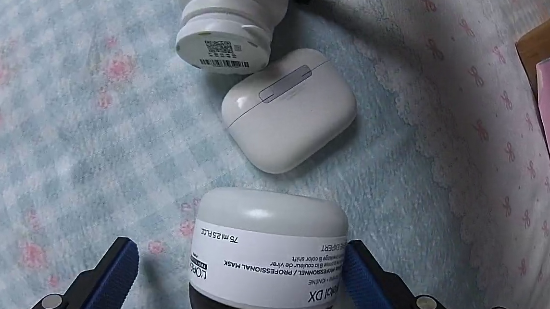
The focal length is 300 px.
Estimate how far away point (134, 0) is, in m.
0.135
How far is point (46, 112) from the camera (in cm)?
12.4
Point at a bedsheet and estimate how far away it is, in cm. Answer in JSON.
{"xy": [0, 110], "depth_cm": 12.0}
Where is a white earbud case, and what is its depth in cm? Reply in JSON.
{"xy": [288, 110], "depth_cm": 12.0}
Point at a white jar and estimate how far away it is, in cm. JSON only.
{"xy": [267, 264], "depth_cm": 7.9}
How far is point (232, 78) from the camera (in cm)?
13.6
